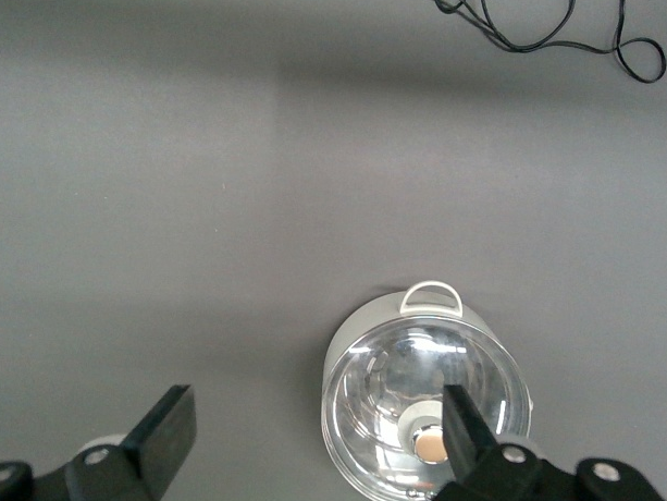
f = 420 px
**Question:** What depth does the camera see the point at 410,148 at?
**Answer:** around 22.6 inches

**Question:** Tell me the distance from the viewpoint to the point at 239,221.
**Answer:** around 23.4 inches

**Question:** What's the camera's distance to the point at 270,228?
**Answer:** around 23.4 inches

**Question:** Depth to the point at 565,292, please.
**Answer:** around 23.2 inches

